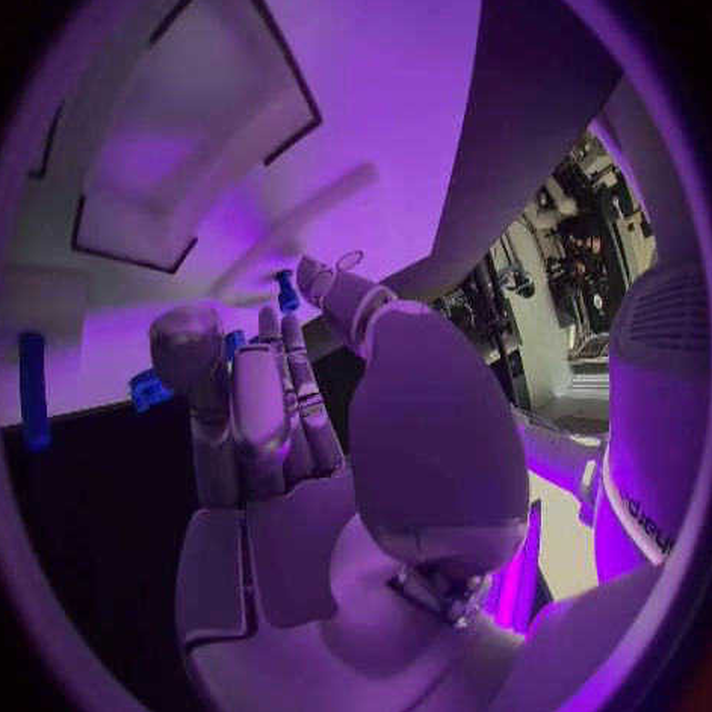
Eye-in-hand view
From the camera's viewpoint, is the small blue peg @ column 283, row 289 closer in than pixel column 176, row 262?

No

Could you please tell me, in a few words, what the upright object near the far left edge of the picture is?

A blue cylindrical peg

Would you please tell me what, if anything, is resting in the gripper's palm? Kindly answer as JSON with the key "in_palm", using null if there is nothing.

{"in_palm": null}

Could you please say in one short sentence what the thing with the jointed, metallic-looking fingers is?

It is a robotic hand.

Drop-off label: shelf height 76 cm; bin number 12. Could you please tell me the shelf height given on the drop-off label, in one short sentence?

The shelf height is 76 cm.

